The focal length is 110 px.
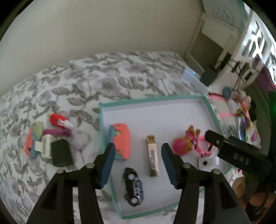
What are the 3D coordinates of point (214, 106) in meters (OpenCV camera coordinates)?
(0.276, -0.045, 0.305)

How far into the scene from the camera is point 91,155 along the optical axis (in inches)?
7.57

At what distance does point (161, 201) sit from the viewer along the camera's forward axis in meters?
0.162

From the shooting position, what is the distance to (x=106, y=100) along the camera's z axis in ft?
0.838

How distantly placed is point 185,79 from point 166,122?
20.5 cm

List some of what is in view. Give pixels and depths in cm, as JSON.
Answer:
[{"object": "black block", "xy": [61, 152], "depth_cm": 16.0}, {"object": "black toy car", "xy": [133, 186], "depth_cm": 14.8}, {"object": "tan bar", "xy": [152, 156], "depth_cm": 18.4}, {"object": "red-capped bottle", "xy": [58, 120], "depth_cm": 19.5}]

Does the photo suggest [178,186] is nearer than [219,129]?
Yes

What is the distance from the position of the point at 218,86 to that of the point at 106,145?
456 mm

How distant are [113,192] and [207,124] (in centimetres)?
29.2

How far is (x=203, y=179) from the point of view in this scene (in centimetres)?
6.1

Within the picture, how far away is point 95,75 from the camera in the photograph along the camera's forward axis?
0.960 feet

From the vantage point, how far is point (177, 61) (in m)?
0.396

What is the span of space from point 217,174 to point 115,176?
17.3cm

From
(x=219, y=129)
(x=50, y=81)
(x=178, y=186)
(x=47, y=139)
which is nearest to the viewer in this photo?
(x=178, y=186)

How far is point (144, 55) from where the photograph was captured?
375 millimetres

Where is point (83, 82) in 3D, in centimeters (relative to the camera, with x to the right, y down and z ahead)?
(-15.2, -10.1, 26.0)

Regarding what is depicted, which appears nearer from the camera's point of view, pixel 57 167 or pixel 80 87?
pixel 57 167

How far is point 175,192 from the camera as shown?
0.173 meters
